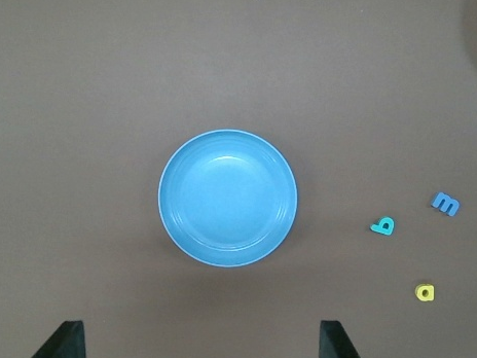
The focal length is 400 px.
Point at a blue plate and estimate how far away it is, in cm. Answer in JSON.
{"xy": [228, 198], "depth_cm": 58.6}
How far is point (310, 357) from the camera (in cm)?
61.1
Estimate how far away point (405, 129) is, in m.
0.58
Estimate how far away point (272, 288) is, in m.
0.60
